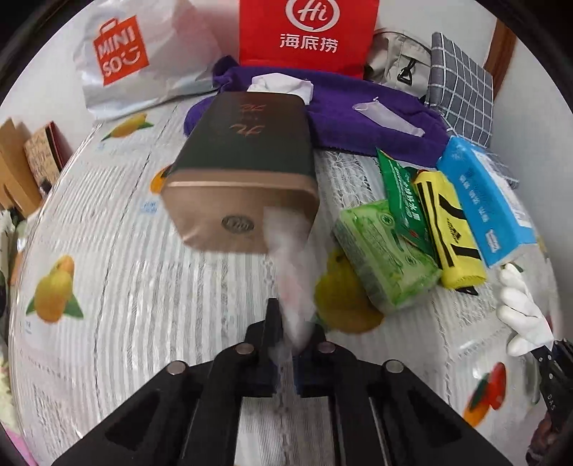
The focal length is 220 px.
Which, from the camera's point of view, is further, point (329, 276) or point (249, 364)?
point (329, 276)

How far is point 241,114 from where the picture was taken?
0.412 feet

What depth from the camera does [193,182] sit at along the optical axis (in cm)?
9.3

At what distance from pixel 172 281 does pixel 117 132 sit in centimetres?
26.6

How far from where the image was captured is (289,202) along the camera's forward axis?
0.104m

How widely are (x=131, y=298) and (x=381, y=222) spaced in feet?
0.582

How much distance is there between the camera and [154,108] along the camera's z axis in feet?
0.812

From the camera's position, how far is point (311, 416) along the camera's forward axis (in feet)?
0.322

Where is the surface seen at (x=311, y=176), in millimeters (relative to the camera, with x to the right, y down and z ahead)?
(14, -35, 102)

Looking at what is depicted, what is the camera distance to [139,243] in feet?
0.465

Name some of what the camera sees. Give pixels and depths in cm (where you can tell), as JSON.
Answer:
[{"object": "desk", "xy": [118, 272], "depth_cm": 12.8}, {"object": "white tomato-print soft packet", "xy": [290, 283]}, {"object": "purple fabric tray", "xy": [358, 118]}, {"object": "crumpled white tissue", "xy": [279, 84], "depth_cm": 23.1}]

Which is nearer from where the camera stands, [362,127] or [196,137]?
[196,137]

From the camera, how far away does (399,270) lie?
0.119m

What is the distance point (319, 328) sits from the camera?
9.3 centimetres

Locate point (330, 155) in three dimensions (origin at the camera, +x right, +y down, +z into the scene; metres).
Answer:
(0.049, -0.097, 0.210)

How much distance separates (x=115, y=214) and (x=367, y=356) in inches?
8.86

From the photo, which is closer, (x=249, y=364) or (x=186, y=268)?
(x=249, y=364)

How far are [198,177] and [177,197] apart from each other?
0.051 ft
